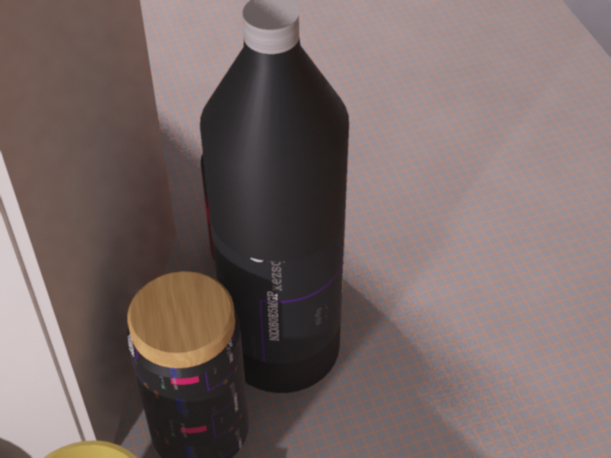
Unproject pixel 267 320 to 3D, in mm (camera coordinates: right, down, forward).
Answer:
(-25, 61, 664)

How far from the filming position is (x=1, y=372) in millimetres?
605

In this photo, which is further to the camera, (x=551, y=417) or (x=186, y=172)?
(x=186, y=172)

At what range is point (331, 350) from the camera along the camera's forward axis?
2.385ft

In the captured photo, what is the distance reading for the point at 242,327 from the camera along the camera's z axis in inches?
26.91

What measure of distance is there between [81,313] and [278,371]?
167 mm

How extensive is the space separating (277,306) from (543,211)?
0.998 feet

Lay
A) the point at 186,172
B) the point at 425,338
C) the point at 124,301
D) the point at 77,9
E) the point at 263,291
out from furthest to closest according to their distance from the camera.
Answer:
the point at 186,172 > the point at 425,338 > the point at 124,301 > the point at 263,291 > the point at 77,9

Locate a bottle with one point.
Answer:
(279, 200)

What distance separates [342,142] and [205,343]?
0.469 feet

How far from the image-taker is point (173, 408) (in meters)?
0.62

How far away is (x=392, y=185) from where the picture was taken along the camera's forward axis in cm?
86.9

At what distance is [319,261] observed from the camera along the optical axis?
63.0 cm

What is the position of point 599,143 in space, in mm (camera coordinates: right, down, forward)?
(267, -77, 902)

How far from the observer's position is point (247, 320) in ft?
2.21

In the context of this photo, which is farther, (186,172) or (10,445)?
(186,172)

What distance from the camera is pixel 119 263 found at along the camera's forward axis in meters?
0.67
